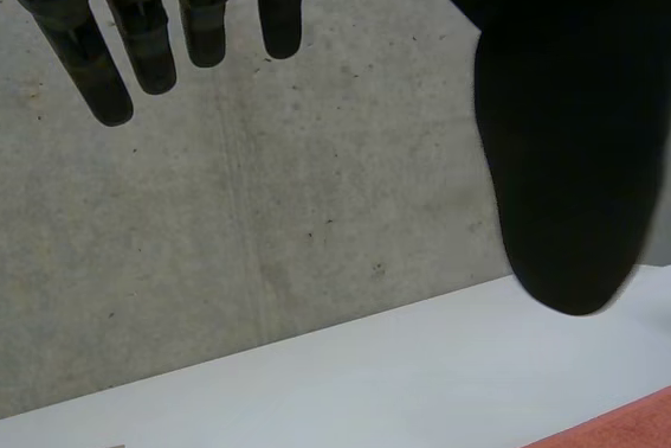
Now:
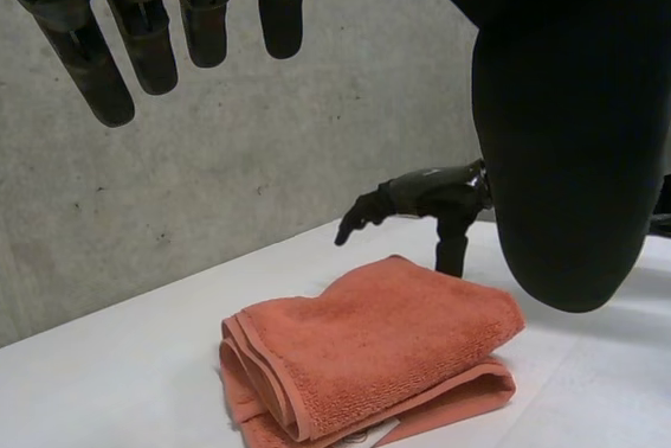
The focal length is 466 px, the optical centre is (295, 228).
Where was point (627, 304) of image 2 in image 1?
out of view
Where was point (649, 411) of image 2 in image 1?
out of view
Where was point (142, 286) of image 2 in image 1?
[358, 311]
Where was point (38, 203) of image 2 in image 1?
[282, 231]
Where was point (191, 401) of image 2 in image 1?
[422, 418]
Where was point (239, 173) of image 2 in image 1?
[452, 210]
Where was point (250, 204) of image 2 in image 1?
[461, 241]
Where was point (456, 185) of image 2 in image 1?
out of view
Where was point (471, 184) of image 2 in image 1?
out of view
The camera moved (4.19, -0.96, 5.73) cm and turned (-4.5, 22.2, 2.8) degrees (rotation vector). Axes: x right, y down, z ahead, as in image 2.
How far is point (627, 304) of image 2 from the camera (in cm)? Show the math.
In image 1: out of view, so can't triangulate
Depth ~ 45.1 cm
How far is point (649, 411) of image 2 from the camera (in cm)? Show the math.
In image 1: out of view, so can't triangulate
Depth ~ 31.3 cm
